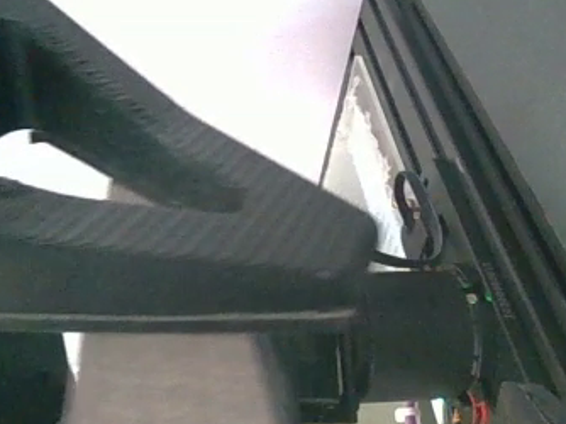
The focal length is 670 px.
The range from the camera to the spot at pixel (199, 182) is 8.0 cm.
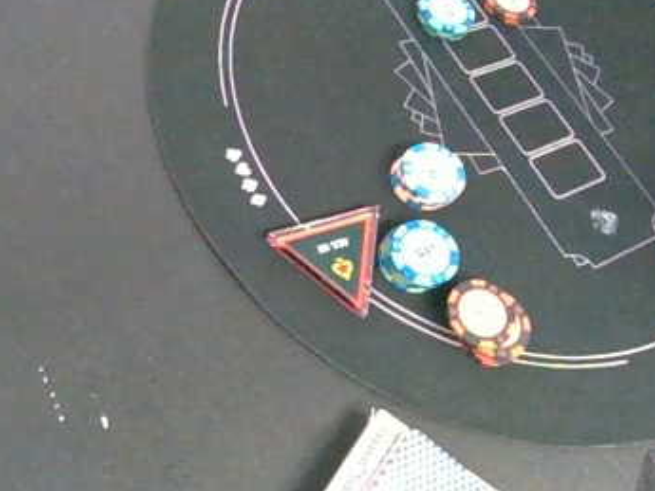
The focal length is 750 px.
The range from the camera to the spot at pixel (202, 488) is 35.5 cm.
